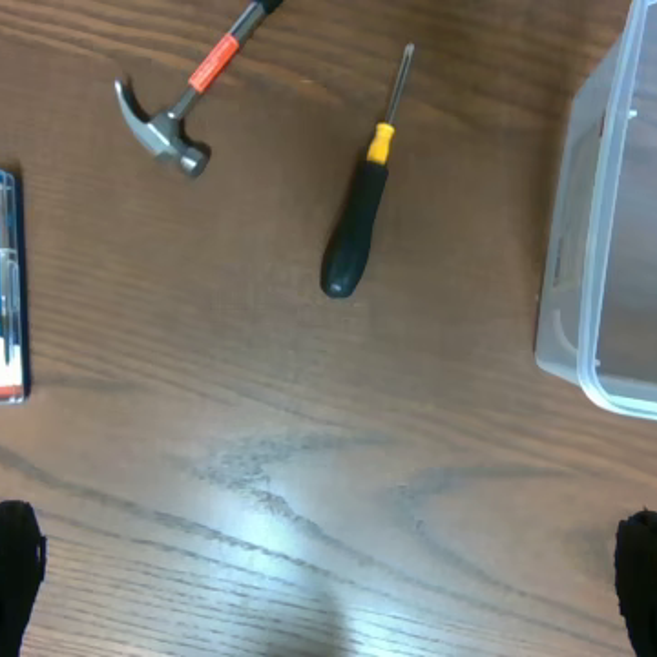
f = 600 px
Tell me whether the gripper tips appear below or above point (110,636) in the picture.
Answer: Above
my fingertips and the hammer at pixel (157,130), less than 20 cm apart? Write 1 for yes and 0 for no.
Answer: 0
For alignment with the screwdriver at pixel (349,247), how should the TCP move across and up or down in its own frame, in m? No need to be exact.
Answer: Right 0.01 m, then down 0.03 m
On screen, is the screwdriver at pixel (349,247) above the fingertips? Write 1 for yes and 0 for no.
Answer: 1
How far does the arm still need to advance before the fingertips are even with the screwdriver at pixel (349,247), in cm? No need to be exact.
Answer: 24 cm
